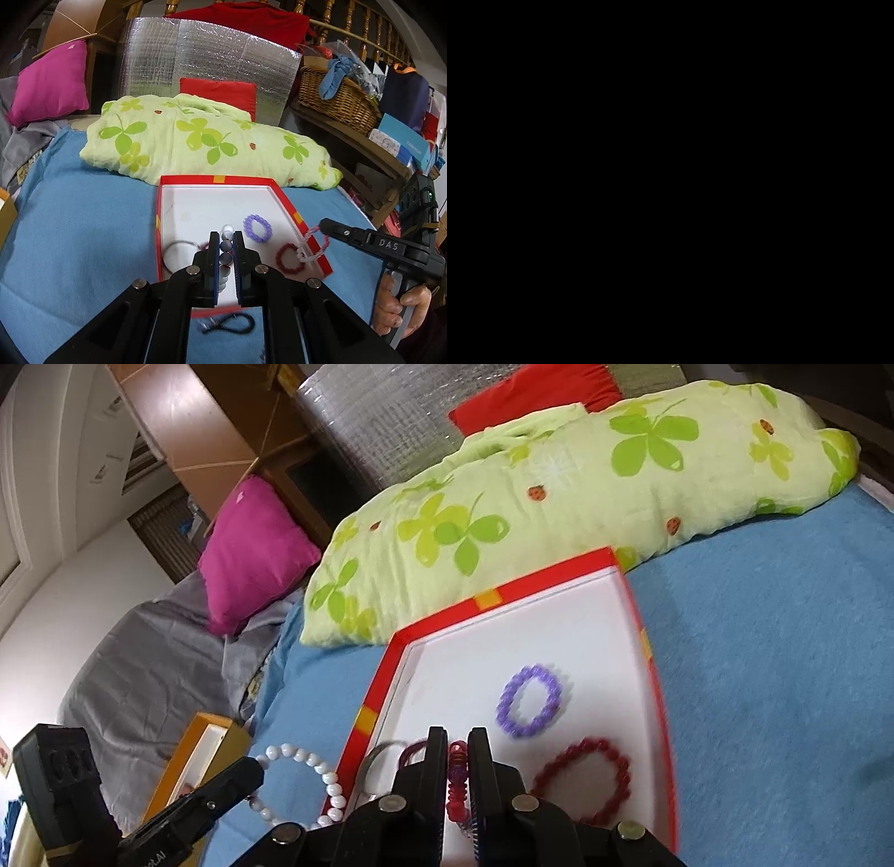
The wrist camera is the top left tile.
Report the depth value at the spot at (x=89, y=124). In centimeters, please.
From the viewpoint of this photo, the spot at (x=89, y=124) is 43.9 cm away.
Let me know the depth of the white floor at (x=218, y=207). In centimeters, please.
Seen from the camera, the white floor at (x=218, y=207) lies at a depth of 33.2 cm.
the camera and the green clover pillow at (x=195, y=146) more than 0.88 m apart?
No
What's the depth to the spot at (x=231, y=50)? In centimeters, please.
Looking through the camera, the spot at (x=231, y=50) is about 68.1 cm away.
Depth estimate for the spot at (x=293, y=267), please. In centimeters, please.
In this image, the depth of the spot at (x=293, y=267) is roughly 25.3 cm.
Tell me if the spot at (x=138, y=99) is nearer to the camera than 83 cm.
Yes
